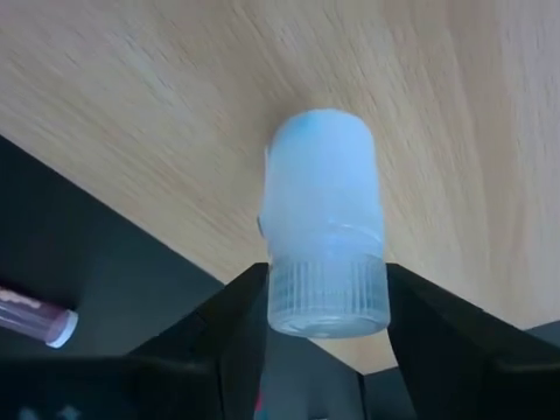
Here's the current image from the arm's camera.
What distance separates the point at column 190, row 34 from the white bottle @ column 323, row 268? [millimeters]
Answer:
About 70 mm
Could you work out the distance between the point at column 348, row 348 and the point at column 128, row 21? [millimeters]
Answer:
About 242 mm
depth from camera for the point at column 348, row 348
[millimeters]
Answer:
About 269 mm
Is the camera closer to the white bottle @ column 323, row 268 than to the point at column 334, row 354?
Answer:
Yes
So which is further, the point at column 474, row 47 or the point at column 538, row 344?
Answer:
The point at column 474, row 47
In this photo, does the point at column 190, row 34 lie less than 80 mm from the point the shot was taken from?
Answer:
No
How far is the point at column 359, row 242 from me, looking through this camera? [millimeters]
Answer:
About 97 mm
